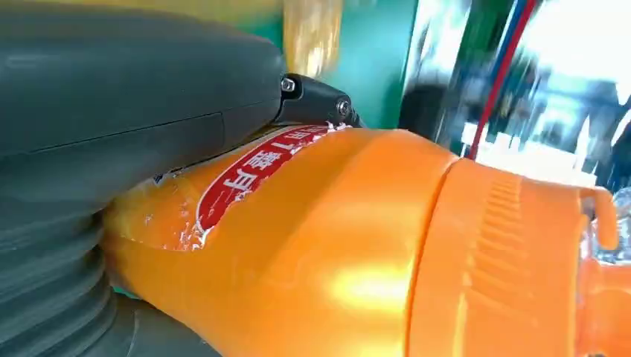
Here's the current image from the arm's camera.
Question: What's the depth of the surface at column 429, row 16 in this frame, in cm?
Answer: about 76.9 centimetres

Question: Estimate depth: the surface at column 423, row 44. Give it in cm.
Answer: about 80.9 centimetres

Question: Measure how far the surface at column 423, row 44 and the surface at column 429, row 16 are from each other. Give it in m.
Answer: about 0.066 metres

